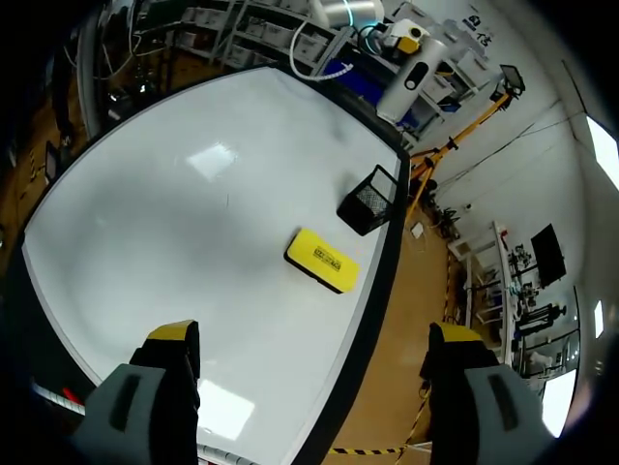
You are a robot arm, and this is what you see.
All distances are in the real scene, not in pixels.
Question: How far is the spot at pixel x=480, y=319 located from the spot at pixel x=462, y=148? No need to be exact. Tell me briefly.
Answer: About 235 cm.

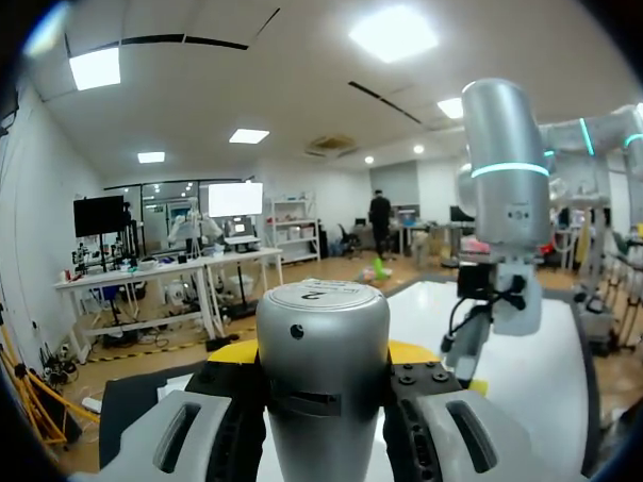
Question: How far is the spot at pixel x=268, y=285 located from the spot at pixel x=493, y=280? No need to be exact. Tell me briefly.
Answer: About 360 cm.

